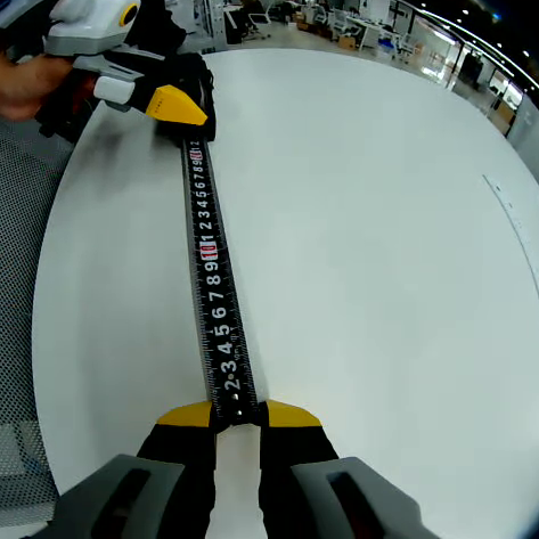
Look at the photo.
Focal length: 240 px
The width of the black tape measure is 2.1 cm.
